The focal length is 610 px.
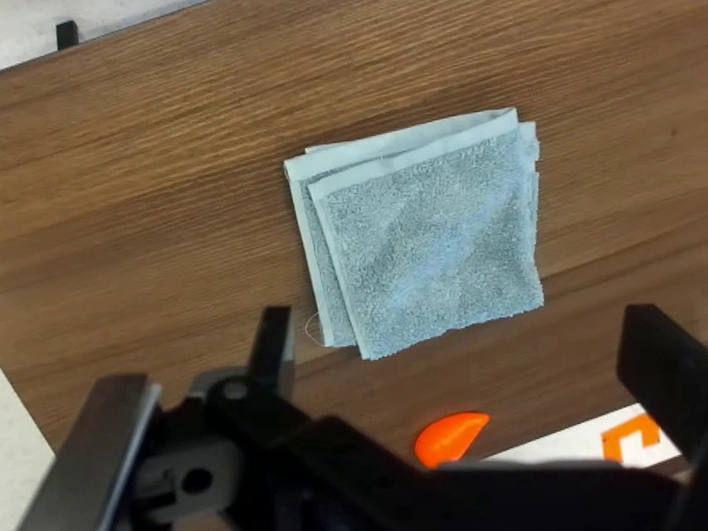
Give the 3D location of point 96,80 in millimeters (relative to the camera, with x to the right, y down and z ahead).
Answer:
(-170, -122, 403)

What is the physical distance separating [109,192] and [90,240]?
0.04 m

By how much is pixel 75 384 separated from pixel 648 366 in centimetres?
44.6

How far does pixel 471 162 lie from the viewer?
44.4cm

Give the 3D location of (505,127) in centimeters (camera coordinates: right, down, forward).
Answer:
(10.8, -9.9, 43.6)

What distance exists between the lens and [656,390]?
14.1 cm

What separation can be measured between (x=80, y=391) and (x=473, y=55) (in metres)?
0.39

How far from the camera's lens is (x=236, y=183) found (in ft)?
1.45

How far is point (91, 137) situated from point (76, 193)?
0.04 meters

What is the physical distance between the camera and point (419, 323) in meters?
0.49

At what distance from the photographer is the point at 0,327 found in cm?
45.4

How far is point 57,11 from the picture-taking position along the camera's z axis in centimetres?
92.8

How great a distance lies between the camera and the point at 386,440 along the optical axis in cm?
53.5

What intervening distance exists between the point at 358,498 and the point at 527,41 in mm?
417

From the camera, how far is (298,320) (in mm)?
488

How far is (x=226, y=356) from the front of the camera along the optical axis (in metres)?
0.49

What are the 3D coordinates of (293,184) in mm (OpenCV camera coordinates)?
(-44, -59, 444)

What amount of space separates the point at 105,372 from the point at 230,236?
0.15 m
